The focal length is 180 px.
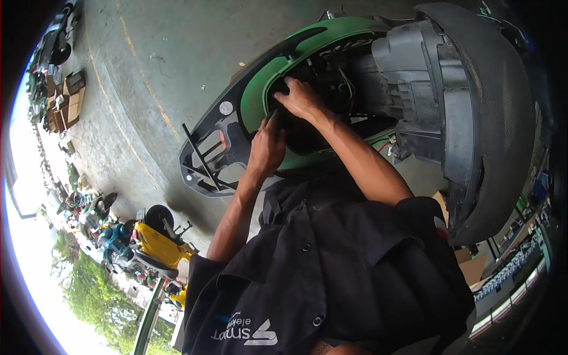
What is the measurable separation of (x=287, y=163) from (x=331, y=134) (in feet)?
0.719

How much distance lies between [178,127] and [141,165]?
3.372ft

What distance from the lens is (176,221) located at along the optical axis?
2412 millimetres

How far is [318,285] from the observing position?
0.188 meters

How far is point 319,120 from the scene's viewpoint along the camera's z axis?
0.338m

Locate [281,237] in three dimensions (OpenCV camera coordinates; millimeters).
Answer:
(-6, 92, 260)

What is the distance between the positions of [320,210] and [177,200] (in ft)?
7.608

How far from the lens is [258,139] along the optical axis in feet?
1.191

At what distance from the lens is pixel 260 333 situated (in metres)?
0.149

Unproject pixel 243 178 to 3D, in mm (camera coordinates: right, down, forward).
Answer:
(-84, 5, 360)

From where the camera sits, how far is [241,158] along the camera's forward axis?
0.435m

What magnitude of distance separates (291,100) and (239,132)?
139mm

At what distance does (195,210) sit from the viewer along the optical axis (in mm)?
1959

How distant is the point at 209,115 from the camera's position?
0.381 m

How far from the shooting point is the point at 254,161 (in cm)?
35.6

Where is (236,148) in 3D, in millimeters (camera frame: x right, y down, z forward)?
(-116, -65, 423)
